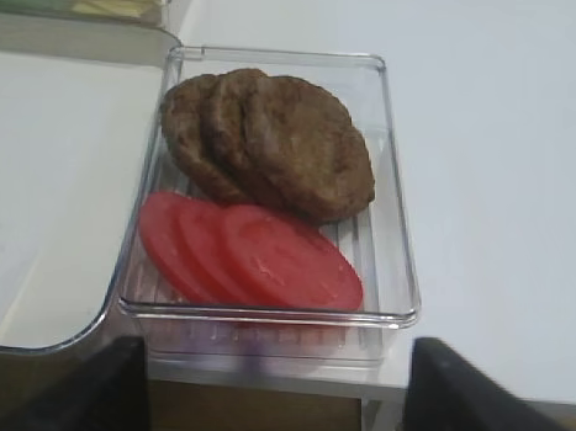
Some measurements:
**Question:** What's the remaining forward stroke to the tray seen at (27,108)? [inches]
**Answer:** around 11.8 in

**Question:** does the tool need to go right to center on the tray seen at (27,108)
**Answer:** no

